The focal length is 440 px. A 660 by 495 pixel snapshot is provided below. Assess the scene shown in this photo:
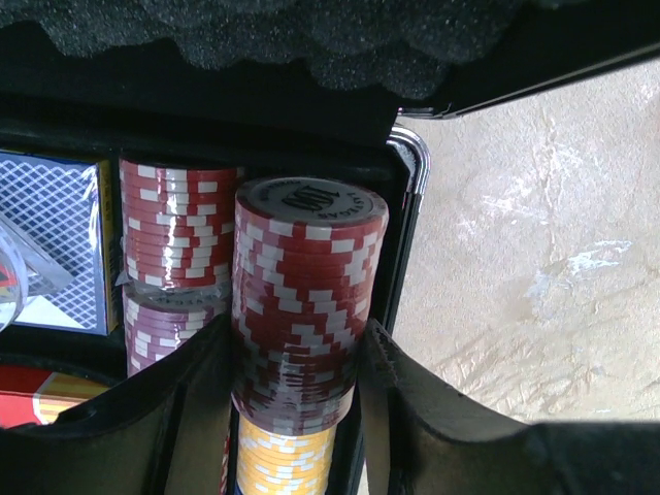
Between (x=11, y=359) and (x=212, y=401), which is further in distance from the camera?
(x=11, y=359)

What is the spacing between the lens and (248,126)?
127 mm

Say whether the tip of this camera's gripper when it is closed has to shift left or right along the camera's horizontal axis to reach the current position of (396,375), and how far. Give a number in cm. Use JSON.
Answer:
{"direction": "right", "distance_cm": 2.5}

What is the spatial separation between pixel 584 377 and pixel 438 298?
0.274ft

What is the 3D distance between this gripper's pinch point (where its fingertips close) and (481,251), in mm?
85

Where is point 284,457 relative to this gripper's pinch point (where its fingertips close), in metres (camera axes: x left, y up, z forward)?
(0.006, -0.053, 0.017)

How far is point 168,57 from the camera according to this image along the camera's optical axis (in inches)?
4.52

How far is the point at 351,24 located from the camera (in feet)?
0.270

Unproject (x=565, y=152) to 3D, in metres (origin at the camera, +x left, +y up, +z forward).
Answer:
(-0.089, 0.036, 0.169)

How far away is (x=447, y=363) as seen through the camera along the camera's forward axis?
0.673ft

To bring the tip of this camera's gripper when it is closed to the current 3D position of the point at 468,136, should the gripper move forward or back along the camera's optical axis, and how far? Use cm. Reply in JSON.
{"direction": "forward", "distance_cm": 1.9}

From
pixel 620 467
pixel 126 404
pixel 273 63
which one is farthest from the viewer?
pixel 273 63

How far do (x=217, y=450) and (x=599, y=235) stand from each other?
167mm

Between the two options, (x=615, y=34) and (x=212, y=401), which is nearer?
(x=615, y=34)

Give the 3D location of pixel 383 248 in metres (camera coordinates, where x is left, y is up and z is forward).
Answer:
(-0.018, 0.000, 0.151)

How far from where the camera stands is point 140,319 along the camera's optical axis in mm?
143

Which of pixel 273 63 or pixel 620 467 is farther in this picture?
pixel 273 63

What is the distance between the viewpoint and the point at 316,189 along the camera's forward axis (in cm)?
11.9

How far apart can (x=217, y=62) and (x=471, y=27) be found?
0.066 metres

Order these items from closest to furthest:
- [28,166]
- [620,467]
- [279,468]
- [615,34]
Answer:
[620,467], [615,34], [28,166], [279,468]

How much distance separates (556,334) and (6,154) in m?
0.223

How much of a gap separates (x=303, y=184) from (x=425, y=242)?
78 mm

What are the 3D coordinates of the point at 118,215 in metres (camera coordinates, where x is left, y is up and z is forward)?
(0.074, 0.011, 0.152)

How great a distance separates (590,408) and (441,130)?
15.6 centimetres

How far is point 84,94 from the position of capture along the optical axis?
0.121 meters

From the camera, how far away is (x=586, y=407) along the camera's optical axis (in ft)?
0.704

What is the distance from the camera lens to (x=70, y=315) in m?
0.155
